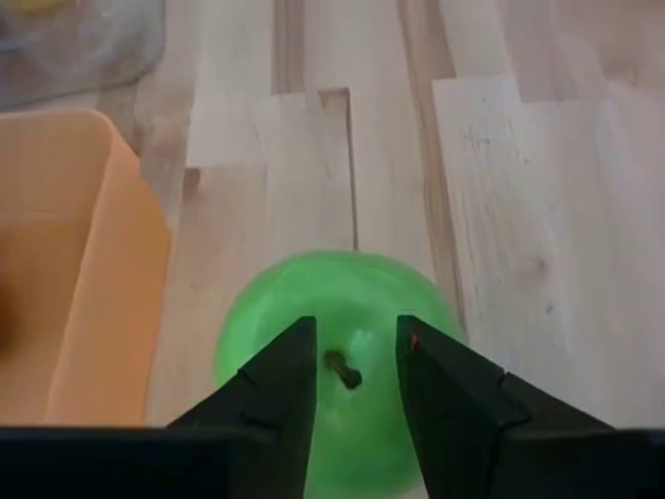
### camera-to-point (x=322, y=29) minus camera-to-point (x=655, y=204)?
It's 62 mm farther away.

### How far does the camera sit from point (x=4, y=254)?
Its depth is about 217 mm.

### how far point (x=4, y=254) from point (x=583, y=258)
Approximately 273 mm.

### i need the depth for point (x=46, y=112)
Point (x=46, y=112) sits about 164 mm away.

